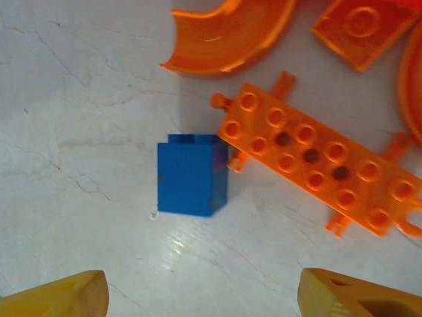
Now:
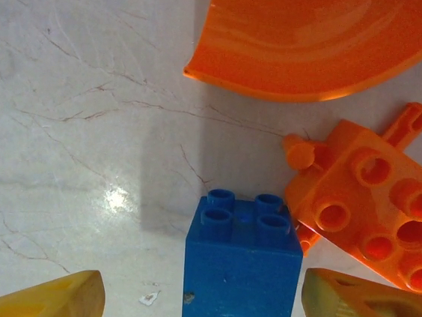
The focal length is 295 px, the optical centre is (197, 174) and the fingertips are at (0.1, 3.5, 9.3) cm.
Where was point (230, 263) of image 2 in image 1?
[178, 154]
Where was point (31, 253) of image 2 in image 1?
[90, 188]
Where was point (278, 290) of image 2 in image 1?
[203, 168]
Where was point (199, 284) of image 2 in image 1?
[165, 170]
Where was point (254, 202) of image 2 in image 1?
[202, 135]
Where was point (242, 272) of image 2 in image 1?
[185, 159]
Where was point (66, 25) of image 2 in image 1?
[115, 56]
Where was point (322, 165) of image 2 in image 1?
[229, 105]
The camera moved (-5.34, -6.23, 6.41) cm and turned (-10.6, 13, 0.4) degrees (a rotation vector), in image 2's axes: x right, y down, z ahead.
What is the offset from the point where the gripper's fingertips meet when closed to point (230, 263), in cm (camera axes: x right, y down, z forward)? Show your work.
In image 1: (178, 154)
Lens distortion: small
Without the rotation = (178, 154) rotated by (10.6, -13, -0.4) degrees = (106, 96)
Shift in y = 96 − 263 = -167 px
Pixels from centre = 96 − 174 = -78 px
Depth = (focal length × move down − pixels from centre × move ahead) ÷ shift = (295 × (-6.23) − (-78) × 6.41) ÷ (-167) = (-1837.85 − (-499.98)) ÷ (-167) = -1337.87 ÷ (-167) = 8.0 cm
Right of the camera = (x − centre x) × depth ÷ focal length = (230 − 197) × 8.0 ÷ 295 = 0.9 cm
Down from the camera = (y − centre y) × depth ÷ focal length = (263 − 174) × 8.0 ÷ 295 = 2.4 cm
From the fingertips = (right, down, depth) − fingertips = (0.9, 2.4, 8.0) − (0.1, 3.5, 9.3) = (0.8, -1.1, -1.3) cm
Between the fingers? maybe
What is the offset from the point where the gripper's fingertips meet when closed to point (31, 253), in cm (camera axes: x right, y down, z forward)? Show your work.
In image 1: (90, 188)
Lens distortion: small
Without the rotation = (90, 188) rotated by (10.6, -13, -0.4) degrees = (4, 132)
Shift in y = 132 − 253 = -121 px
Pixels from centre = 132 − 174 = -42 px
Depth = (focal length × move down − pixels from centre × move ahead) ÷ shift = (295 × (-6.23) − (-42) × 6.41) ÷ (-121) = (-1837.85 − (-269.22)) ÷ (-121) = -1568.63 ÷ (-121) = 13.0 cm
Right of the camera = (x − centre x) × depth ÷ focal length = (31 − 197) × 13.0 ÷ 295 = -7.3 cm
Down from the camera = (y − centre y) × depth ÷ focal length = (253 − 174) × 13.0 ÷ 295 = 3.5 cm
From the fingertips = (right, down, depth) − fingertips = (-7.3, 3.5, 13.0) − (0.1, 3.5, 9.3) = (-7.4, 0.0, 3.7) cm
Between the fingers? no
